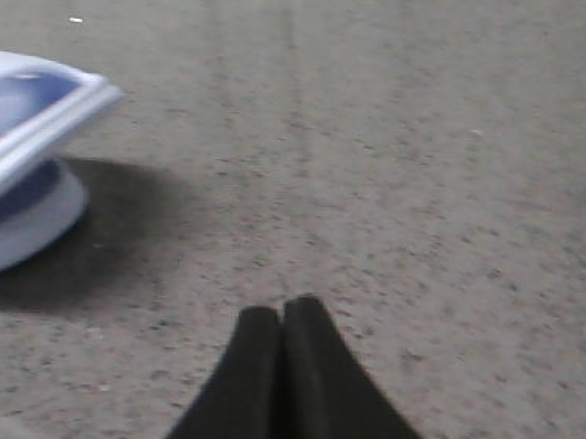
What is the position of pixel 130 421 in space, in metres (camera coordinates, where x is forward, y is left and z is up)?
(0.261, 0.054, -0.066)

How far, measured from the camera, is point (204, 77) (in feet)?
1.520

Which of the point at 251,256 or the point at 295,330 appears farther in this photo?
the point at 251,256

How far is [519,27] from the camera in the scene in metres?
0.448

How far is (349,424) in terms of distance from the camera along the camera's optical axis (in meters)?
0.082

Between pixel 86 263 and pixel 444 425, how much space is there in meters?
0.169

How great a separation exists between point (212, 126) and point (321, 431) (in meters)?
0.342

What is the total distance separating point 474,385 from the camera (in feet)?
0.823

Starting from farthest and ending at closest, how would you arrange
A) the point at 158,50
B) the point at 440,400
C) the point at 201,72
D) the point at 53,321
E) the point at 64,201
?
the point at 158,50 → the point at 201,72 → the point at 64,201 → the point at 53,321 → the point at 440,400

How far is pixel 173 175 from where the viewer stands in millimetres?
379

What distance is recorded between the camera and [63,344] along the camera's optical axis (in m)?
0.295

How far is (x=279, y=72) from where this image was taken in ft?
1.480

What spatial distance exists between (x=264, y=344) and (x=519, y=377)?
172mm

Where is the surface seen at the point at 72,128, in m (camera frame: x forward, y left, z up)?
(0.283, 0.082, 0.034)

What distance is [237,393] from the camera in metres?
0.089

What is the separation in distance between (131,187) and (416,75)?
16.9 centimetres

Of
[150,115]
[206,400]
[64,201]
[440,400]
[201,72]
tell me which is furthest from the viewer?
[201,72]

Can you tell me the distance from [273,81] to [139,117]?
0.081m

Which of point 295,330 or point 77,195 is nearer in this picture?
point 295,330

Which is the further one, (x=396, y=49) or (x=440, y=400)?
(x=396, y=49)

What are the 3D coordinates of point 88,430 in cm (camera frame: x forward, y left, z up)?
(26.0, 6.8, -6.9)

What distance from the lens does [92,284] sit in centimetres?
32.1
